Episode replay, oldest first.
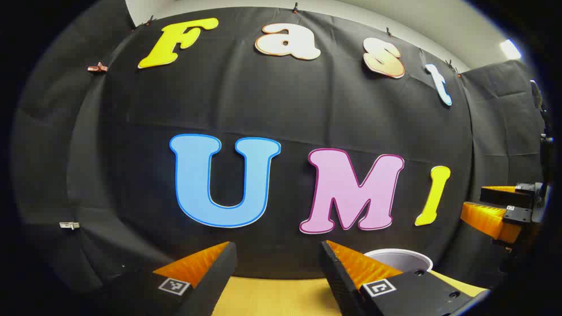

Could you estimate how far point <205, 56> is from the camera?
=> approx. 464 millimetres
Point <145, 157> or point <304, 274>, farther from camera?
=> point <304, 274>
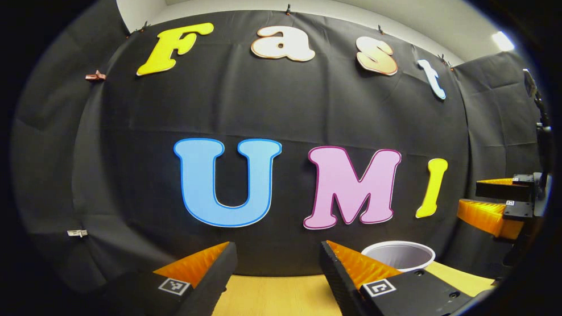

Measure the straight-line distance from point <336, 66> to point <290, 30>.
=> approx. 230 millimetres
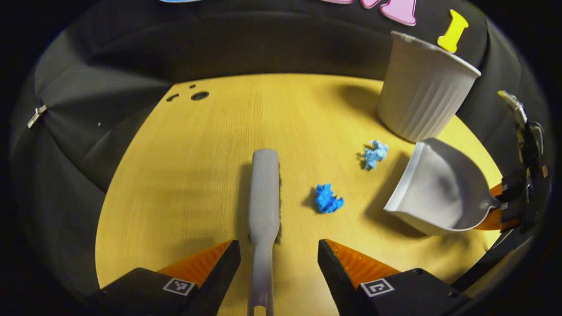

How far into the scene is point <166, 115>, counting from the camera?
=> approx. 378 millimetres
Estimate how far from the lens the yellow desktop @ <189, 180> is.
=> approx. 257 millimetres
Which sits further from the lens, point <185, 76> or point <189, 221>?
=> point <185, 76>
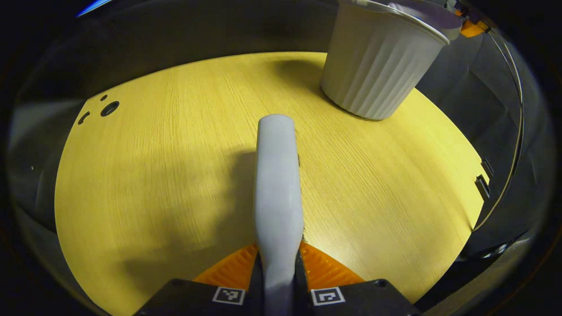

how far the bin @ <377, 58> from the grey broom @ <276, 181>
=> approx. 258 millimetres
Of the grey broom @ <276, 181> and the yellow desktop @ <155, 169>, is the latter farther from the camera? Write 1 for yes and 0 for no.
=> 1
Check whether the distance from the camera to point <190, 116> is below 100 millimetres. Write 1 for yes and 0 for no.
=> 0
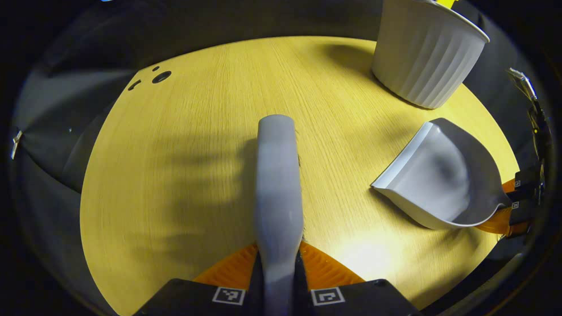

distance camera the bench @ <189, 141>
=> approx. 228 millimetres
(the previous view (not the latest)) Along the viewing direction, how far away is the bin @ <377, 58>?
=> approx. 210 millimetres
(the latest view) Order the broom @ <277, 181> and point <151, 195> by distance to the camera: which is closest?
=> the broom @ <277, 181>
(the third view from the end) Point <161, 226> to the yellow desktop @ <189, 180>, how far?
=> approx. 94 millimetres
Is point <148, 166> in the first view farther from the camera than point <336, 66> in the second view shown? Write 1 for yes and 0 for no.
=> 0
